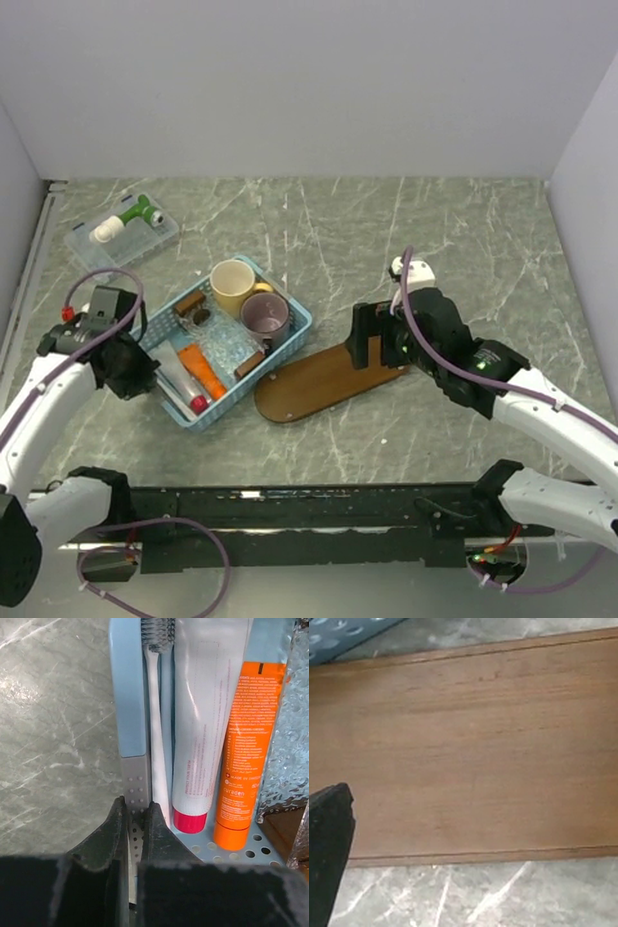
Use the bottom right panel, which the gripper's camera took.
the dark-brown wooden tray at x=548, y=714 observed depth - 27.7 cm
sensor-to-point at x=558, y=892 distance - 30.0 cm
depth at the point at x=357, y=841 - 31.3 cm
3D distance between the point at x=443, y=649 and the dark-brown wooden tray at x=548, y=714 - 6.5 cm
